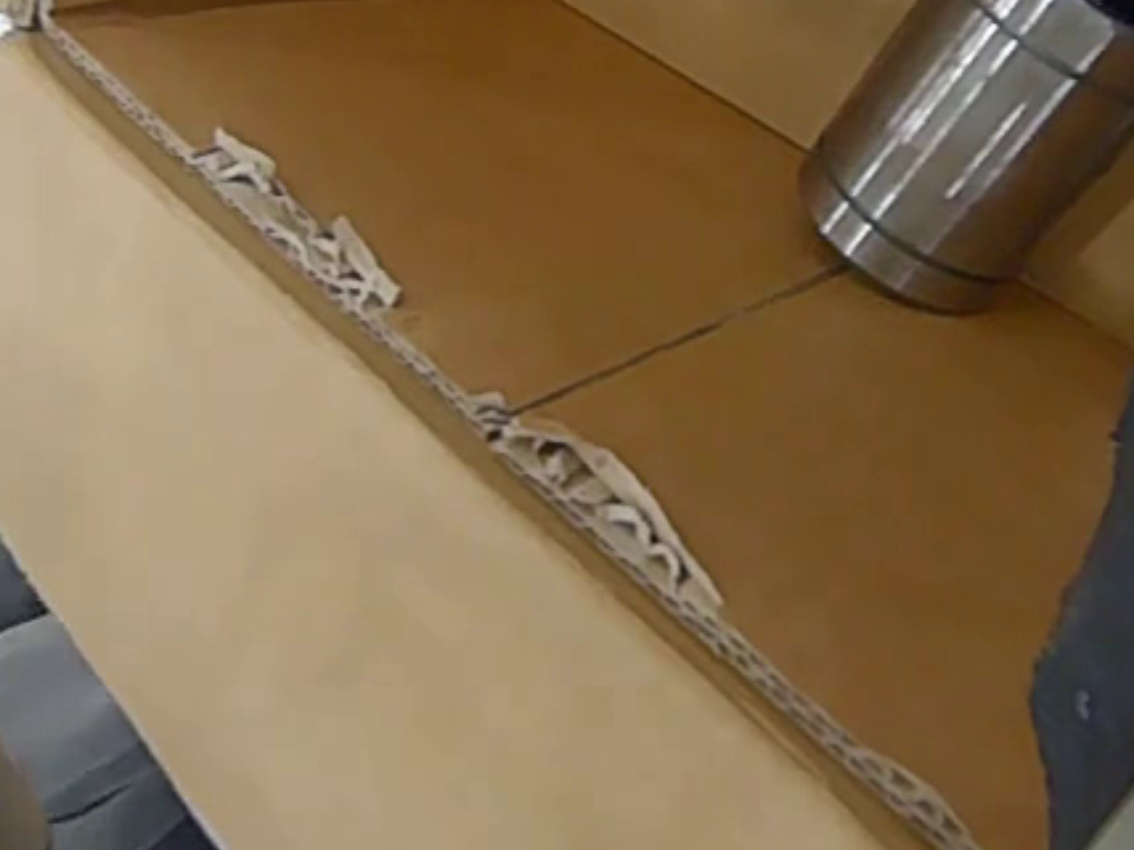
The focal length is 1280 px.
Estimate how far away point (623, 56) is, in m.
0.339
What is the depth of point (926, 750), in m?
0.164
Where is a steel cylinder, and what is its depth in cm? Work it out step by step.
Pixel: (994, 112)
Endpoints: (892, 40), (1091, 185)
Size in pixels = √((1091 − 892)² + (185 − 40)²) = 246 px
Physical size ≈ 4.8 cm
Distance = focal length × physical size / size in pixels = 1280 × 4.8 / 246 = 25.0 cm
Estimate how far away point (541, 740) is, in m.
0.191
